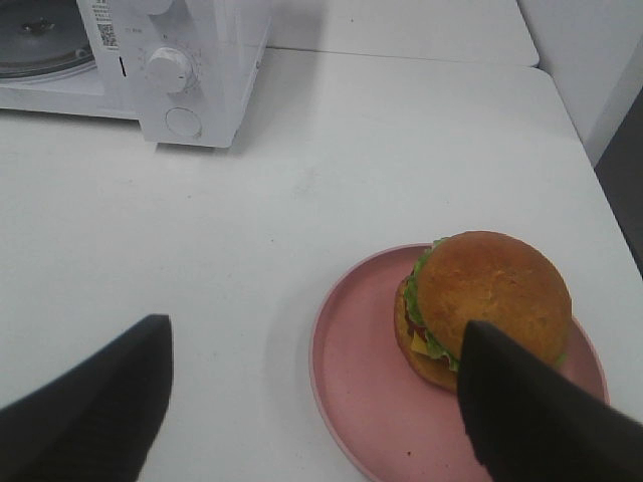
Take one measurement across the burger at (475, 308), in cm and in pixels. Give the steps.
True span ≈ 11.9 cm
Edges: (395, 327), (566, 287)
Span in pixels = √((566 − 395)² + (327 − 287)²) = 176 px
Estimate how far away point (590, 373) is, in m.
0.35
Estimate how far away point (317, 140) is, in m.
0.56
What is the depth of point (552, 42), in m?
0.68
